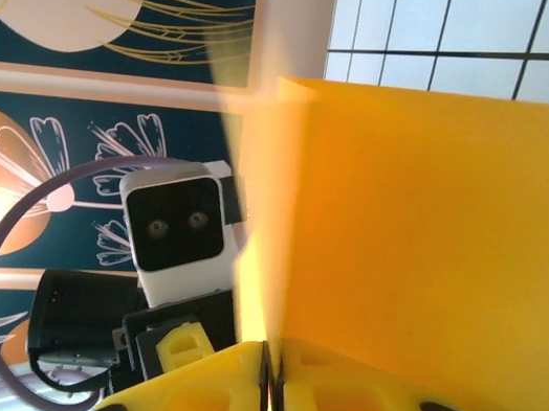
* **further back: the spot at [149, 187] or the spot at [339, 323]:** the spot at [149, 187]
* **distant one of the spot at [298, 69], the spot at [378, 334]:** the spot at [298, 69]
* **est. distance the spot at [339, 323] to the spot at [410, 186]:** 3.1 cm
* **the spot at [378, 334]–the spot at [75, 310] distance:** 21.2 cm
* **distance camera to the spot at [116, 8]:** 60.4 cm
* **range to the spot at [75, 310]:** 24.0 cm
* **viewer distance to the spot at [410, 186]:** 7.9 cm
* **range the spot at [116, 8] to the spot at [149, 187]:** 54.3 cm
